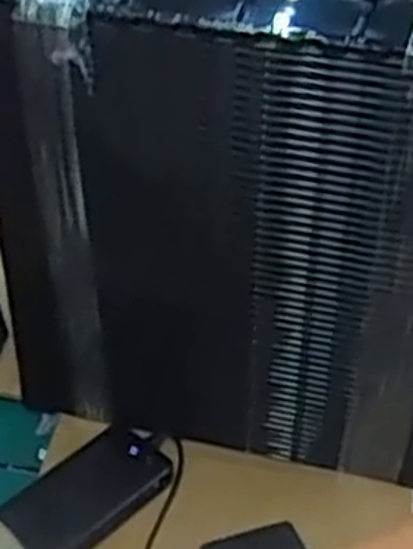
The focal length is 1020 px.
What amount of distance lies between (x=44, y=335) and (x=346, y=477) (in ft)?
0.952

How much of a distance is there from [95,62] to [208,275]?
206 millimetres

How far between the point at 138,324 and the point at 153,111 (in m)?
0.211

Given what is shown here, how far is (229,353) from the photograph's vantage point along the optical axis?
0.847 metres

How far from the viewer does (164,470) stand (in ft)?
2.822

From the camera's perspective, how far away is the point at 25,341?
917mm

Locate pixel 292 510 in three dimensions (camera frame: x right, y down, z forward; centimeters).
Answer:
(7.1, 19.5, 84.6)

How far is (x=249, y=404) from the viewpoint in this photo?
2.857 feet

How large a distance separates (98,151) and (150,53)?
9.7 cm

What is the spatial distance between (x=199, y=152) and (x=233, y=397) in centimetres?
24.2

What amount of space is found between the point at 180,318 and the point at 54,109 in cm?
20.9

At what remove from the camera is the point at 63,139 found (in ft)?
2.443

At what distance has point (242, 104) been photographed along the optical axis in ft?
2.262

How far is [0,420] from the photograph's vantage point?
0.931m

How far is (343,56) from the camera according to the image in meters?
0.643

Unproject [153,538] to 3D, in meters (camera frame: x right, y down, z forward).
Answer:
(-0.043, 0.209, 0.812)

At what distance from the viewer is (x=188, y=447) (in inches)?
35.23

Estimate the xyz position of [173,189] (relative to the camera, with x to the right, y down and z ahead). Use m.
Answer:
(-0.024, -0.063, 0.754)
